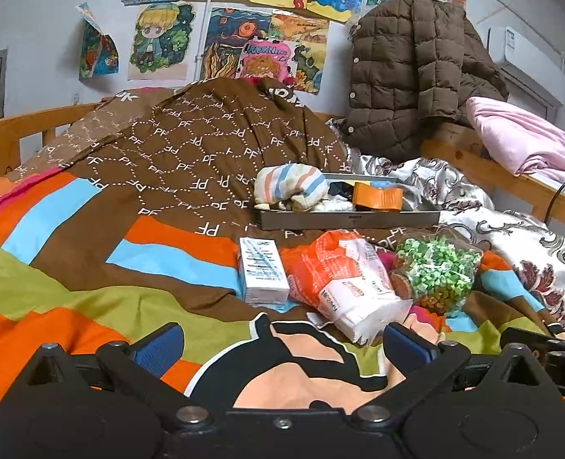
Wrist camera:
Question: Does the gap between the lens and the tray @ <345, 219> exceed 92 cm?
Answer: Nope.

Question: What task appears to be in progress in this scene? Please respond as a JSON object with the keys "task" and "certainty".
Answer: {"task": "picking up or sorting assorted items on a bed, possibly using the tray", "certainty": "low"}

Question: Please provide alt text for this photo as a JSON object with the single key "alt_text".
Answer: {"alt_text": "A two-fingered gripper faces a bed with colourful covers, on which a tray of items, a box and filled bags are resting, with posters on the wall behind."}

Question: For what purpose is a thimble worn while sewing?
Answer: To protect the finger from the needle.

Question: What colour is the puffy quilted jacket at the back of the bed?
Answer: The quilted jacket is dark brown.

